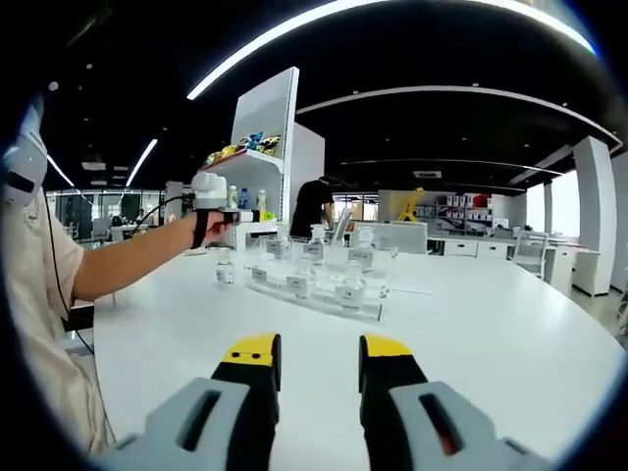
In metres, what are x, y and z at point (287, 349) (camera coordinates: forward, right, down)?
(0.247, -0.046, 0.153)

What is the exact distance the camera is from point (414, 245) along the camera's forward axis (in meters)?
1.10

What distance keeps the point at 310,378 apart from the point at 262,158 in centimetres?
113.0

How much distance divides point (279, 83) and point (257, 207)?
3.238 ft

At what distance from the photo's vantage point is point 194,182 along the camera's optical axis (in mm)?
347

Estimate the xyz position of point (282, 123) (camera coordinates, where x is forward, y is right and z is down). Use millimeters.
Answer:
(1236, -269, -761)

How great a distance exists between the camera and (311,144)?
3.52 metres

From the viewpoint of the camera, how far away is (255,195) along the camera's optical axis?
1341 millimetres

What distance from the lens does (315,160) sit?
364.8 cm

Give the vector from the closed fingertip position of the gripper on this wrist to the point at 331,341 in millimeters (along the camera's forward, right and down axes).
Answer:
(142, 2, 97)

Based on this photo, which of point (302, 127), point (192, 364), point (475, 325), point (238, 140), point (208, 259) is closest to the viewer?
point (192, 364)

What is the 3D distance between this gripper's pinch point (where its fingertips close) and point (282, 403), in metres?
0.12

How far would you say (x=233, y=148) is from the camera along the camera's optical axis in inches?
48.97

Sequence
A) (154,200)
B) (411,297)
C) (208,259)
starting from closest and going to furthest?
1. (411,297)
2. (208,259)
3. (154,200)

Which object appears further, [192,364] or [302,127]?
[302,127]

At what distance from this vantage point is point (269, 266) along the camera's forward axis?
0.47m

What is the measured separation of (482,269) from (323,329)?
2.428ft

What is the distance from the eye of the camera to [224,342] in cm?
24.0

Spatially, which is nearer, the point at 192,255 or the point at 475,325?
the point at 475,325

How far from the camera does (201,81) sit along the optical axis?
5.459ft

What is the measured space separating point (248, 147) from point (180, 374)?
45.40 inches

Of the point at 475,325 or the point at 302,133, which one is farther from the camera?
the point at 302,133

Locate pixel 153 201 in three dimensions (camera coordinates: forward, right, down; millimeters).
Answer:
(4834, -5250, -1071)

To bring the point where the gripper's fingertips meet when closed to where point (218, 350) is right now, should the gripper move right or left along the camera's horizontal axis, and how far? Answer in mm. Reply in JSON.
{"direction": "left", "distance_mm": 148}

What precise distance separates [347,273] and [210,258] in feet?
2.13

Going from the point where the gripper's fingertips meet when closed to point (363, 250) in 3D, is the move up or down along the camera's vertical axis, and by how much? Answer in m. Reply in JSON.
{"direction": "up", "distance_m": 0.027}

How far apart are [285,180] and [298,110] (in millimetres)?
2451
